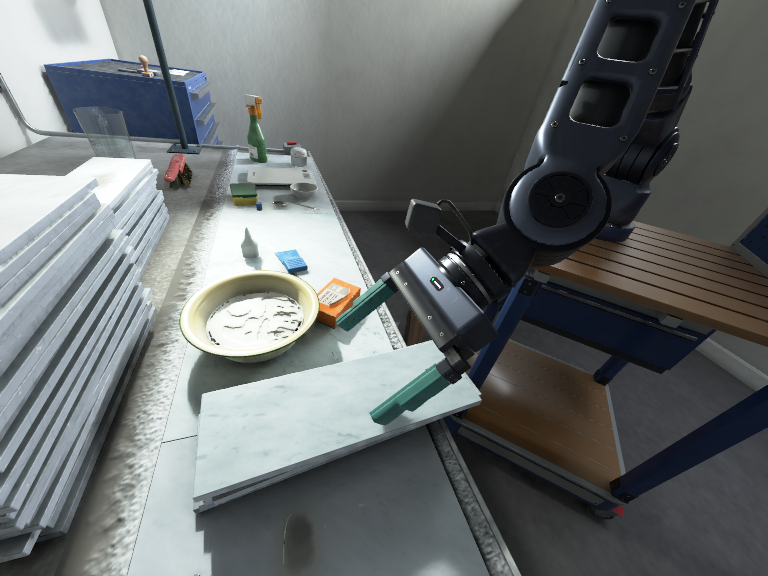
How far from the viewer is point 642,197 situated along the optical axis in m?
0.740

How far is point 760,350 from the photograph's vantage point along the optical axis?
158.4 cm

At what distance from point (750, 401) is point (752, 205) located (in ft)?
5.471

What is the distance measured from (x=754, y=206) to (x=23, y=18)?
3.387m

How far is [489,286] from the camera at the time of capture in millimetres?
249

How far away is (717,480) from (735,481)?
0.082m

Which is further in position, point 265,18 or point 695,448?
point 265,18

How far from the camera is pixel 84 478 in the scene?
0.949 feet

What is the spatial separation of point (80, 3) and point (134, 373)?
83.77 inches

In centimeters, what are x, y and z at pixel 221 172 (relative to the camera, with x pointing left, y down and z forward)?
(57.8, -41.1, 102.5)

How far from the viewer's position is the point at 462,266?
0.256 metres

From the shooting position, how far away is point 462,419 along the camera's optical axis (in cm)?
105.5

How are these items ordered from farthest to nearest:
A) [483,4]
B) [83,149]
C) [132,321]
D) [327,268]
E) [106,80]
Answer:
[483,4] → [106,80] → [83,149] → [327,268] → [132,321]

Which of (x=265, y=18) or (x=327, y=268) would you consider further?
(x=265, y=18)

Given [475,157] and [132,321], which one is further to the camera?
[475,157]

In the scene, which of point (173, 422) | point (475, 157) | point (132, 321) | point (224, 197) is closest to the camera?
point (173, 422)

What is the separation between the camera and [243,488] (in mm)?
258

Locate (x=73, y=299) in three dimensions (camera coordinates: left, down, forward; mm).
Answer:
(314, 12, 292)

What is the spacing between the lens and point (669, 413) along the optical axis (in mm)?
1402

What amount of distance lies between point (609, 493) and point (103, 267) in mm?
1386

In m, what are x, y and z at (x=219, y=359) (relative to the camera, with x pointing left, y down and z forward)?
(0.238, 0.103, 0.416)

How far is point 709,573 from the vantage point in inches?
36.37

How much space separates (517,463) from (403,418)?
3.156ft
